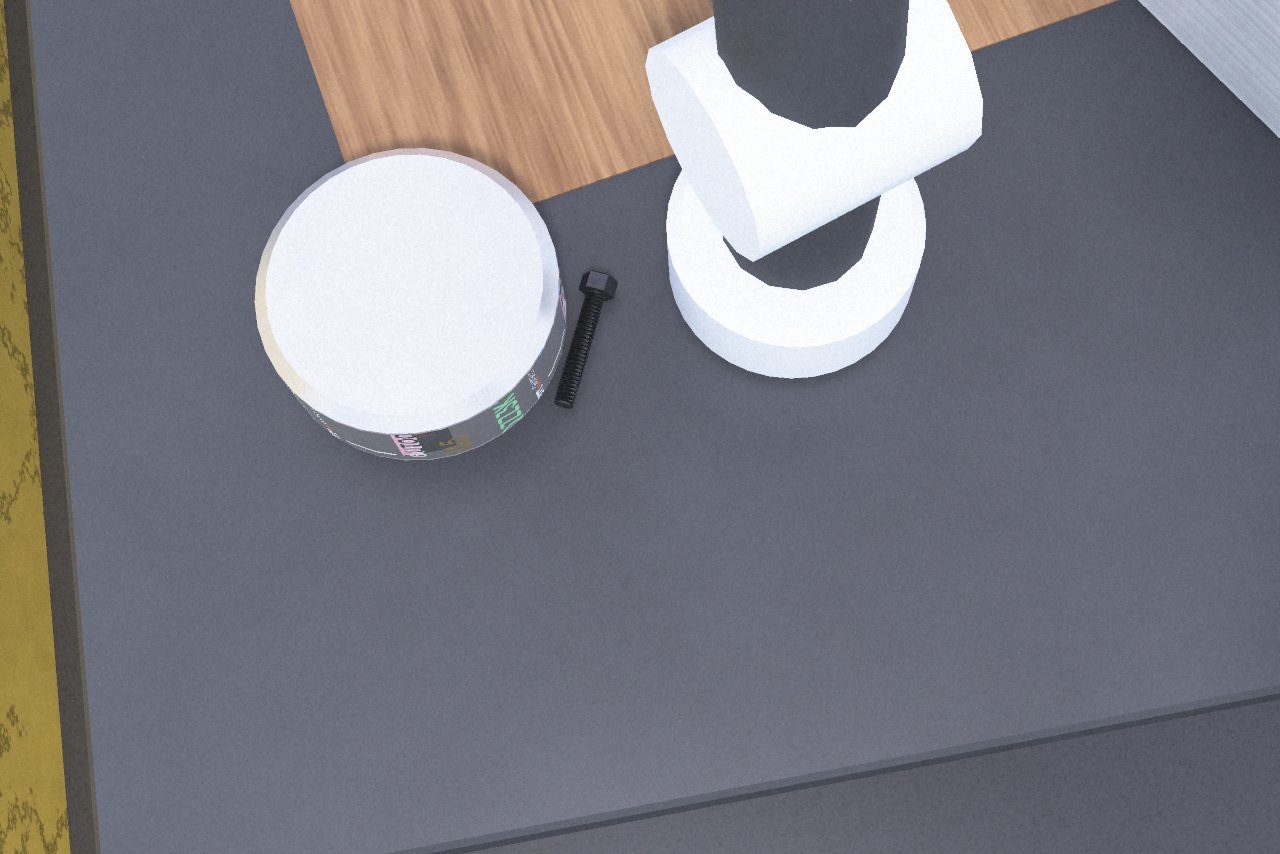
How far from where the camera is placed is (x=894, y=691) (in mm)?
458

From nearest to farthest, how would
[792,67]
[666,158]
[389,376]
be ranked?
[792,67], [389,376], [666,158]

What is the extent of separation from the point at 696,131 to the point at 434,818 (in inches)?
7.86

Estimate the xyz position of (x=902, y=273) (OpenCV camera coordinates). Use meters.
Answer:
(0.072, -0.042, 0.456)

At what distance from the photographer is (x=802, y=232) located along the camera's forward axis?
39.1 cm

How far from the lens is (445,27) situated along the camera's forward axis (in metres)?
0.52

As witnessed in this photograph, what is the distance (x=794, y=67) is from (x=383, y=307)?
15.6cm

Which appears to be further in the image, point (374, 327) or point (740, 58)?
point (374, 327)

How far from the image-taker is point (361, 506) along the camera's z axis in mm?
479

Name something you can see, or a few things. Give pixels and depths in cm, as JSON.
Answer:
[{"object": "can", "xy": [412, 303], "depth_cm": 45.8}]

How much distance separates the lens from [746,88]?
365 mm

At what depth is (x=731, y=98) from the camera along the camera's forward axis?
0.37 meters

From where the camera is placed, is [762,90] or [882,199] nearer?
[762,90]

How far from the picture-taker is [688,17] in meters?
0.52

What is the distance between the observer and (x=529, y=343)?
1.490ft

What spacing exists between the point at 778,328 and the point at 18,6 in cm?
105.2

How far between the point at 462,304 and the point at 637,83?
103 mm

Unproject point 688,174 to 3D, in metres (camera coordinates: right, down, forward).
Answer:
(0.012, -0.063, 0.415)
